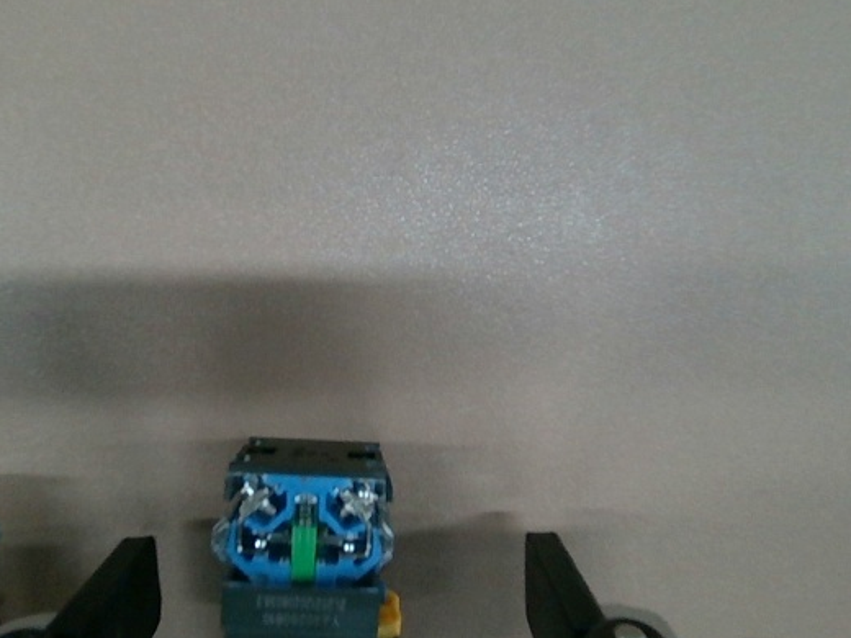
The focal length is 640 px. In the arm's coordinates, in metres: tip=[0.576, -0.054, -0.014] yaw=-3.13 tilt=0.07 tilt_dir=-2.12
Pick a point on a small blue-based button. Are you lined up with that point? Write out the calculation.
Small blue-based button: pixel (301, 550)
Spot straight below the gripper: (341, 547)
Gap right in the picture ≈ -0.008 m
Gap up in the picture ≈ 0.011 m
Picture right, in the arm's axes = (cos(yaw), sin(yaw)) = (cos(-3.13), sin(-3.13)) = (-1.000, -0.012)
Picture up, in the arm's axes = (-sin(yaw), cos(yaw)) = (0.012, -1.000)
Move = gap right × picture right + gap up × picture up = -0.008 × (-1.000, -0.012) + 0.011 × (0.012, -1.000) = (0.008, -0.011) m
Target = tip + move = (0.576, -0.054) + (0.008, -0.011) = (0.584, -0.065) m
Length of the move = √(0.008² + (-0.011)²) = 0.014 m
Lined up (within 0.02 m)? 0.014 < 0.02, so yes
